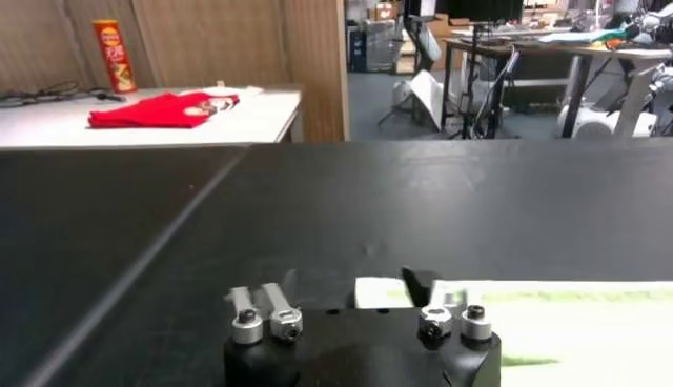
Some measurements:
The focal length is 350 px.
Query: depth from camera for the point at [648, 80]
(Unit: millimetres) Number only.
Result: 1414
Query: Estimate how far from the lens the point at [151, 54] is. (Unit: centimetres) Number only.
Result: 122.0
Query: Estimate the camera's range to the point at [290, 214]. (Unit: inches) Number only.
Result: 14.9
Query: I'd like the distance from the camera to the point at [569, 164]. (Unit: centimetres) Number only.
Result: 45.3
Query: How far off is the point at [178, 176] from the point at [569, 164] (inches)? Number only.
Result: 20.9
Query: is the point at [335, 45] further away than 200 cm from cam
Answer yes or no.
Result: No.
